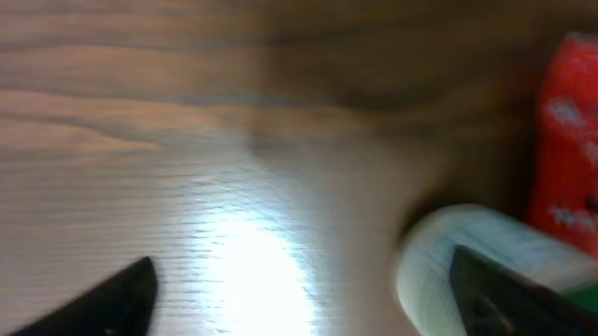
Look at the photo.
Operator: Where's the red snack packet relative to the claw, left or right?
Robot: right
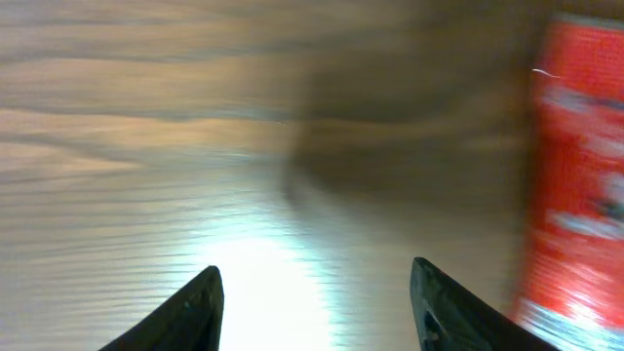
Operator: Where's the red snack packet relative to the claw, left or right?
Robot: right
